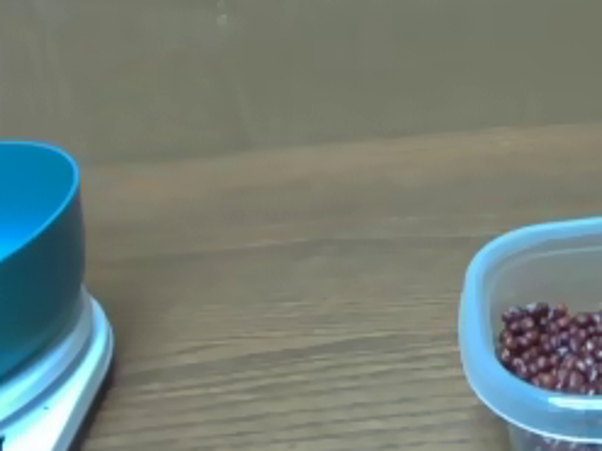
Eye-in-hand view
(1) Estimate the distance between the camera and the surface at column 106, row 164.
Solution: Estimated at 680 mm.
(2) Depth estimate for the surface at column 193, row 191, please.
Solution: Its depth is about 602 mm.
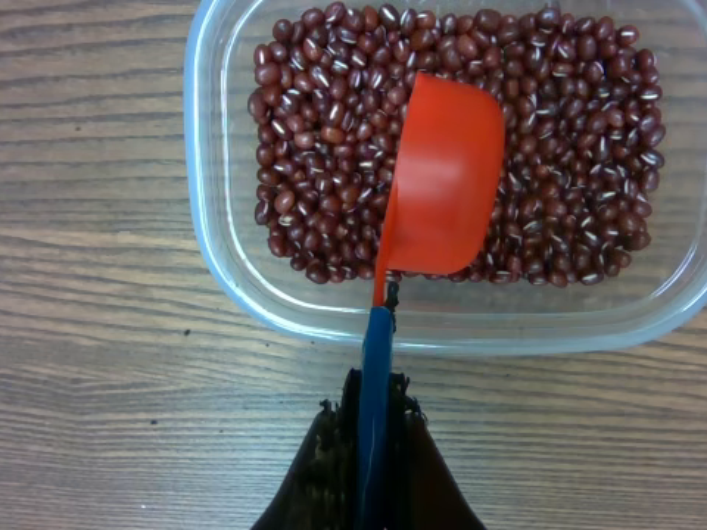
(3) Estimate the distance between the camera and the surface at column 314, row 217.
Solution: Estimated at 167 mm.
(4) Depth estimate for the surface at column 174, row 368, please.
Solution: Its depth is about 233 mm.
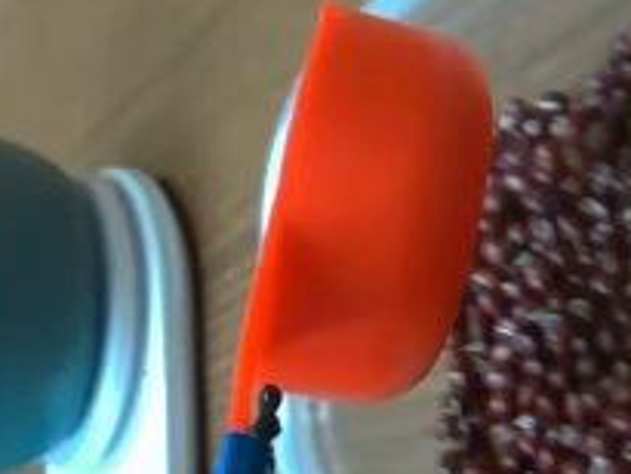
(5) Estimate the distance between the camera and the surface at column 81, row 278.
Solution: Estimated at 405 mm.
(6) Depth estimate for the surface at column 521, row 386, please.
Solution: Its depth is about 217 mm.
